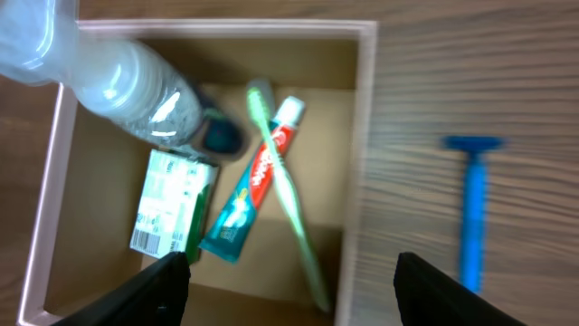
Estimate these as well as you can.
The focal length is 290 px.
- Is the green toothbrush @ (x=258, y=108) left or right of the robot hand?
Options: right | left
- left
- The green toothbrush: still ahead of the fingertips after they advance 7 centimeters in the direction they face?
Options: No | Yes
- Yes
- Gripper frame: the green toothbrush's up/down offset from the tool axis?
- Up 1.3 centimeters
